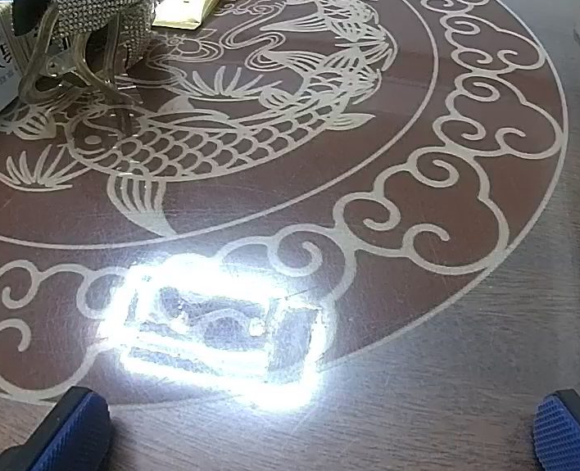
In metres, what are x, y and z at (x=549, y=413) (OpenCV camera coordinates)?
(0.054, 0.037, 0.092)

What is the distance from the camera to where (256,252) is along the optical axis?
13.2 cm

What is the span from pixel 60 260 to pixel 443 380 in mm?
107

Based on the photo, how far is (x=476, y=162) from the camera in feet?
0.488

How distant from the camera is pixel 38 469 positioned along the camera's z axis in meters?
0.075

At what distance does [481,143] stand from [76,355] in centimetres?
13.5

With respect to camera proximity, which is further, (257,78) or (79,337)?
(257,78)

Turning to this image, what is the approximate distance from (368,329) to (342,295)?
11 millimetres

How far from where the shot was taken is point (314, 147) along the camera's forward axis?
0.155m

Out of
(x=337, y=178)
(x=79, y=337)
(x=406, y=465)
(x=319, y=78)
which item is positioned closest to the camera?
(x=406, y=465)

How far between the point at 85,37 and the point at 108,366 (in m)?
0.124

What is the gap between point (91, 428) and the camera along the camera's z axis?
0.095m

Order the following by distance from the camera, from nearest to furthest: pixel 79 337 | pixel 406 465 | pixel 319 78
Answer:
pixel 406 465 → pixel 79 337 → pixel 319 78

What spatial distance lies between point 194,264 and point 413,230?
0.194ft

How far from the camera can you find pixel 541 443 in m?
0.092

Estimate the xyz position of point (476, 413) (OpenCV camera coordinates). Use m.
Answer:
(0.041, 0.040, 0.103)

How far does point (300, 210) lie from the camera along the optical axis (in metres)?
0.140

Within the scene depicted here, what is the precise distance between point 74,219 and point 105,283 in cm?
2.8

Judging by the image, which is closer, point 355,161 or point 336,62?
point 355,161

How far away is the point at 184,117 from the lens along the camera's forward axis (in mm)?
168

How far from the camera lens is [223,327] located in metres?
0.119

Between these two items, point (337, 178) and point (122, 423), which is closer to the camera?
point (122, 423)

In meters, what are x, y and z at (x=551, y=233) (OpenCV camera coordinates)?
(0.075, -0.001, 0.131)
